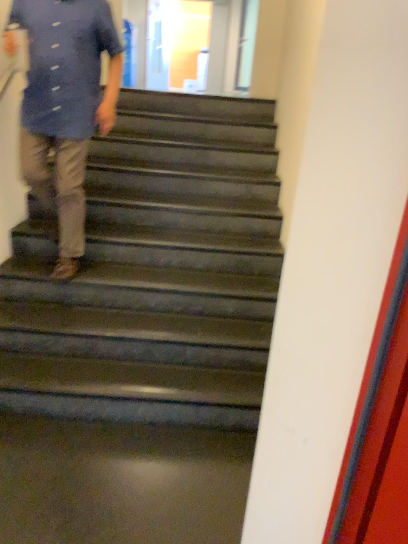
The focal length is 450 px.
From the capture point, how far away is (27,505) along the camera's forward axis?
5.61 ft

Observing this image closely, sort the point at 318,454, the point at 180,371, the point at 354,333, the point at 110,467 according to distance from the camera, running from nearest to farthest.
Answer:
the point at 354,333 < the point at 318,454 < the point at 110,467 < the point at 180,371

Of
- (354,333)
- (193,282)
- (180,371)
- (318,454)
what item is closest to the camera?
(354,333)

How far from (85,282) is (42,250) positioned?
35 centimetres

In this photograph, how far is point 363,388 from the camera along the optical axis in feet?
2.32

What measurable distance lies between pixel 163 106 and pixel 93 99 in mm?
1515

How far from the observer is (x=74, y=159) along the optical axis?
92.7 inches

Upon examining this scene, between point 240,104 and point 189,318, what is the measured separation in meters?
2.09

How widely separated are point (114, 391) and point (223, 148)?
197cm

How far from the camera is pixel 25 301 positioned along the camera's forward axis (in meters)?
2.53

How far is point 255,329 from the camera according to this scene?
2.46 meters

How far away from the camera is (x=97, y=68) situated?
7.56 feet

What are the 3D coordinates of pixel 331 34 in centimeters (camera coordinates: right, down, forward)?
(22, -40, 77)

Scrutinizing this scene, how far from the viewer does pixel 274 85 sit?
3854 mm

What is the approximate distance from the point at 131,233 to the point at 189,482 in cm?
153

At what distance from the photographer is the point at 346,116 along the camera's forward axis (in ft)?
2.47

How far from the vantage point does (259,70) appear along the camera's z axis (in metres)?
4.15

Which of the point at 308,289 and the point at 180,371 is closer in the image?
the point at 308,289

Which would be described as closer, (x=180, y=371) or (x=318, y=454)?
(x=318, y=454)

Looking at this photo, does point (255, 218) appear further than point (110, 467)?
Yes

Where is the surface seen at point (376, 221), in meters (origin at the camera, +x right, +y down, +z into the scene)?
(0.26, -0.07, 0.68)

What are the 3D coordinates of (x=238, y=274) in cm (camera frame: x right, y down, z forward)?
(21, 5, 266)

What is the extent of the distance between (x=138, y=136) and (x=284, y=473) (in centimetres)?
287
